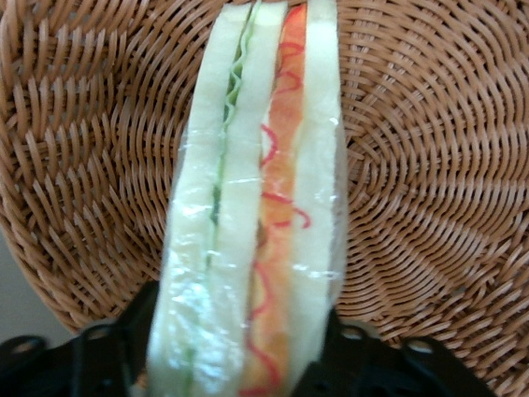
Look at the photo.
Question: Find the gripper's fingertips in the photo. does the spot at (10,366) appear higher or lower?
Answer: Lower

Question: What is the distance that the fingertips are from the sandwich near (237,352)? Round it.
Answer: 6 cm

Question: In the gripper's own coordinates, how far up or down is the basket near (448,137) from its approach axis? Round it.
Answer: Up by 7 cm

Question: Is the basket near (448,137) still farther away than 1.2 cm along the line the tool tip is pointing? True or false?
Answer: True

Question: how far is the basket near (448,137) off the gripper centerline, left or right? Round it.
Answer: Right by 10 cm

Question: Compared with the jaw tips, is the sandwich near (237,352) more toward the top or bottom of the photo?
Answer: Bottom

